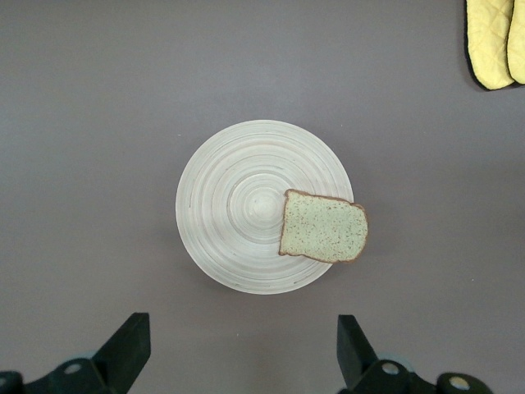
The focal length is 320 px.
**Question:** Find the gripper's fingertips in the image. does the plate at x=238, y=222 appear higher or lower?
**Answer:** Higher

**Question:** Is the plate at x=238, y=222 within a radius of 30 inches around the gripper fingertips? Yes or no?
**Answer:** Yes

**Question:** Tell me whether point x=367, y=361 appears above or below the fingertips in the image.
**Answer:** Below

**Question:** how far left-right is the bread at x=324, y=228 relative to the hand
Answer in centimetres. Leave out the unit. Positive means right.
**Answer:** 10.8

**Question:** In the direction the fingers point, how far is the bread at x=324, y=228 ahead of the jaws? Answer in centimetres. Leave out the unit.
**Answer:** 36.3

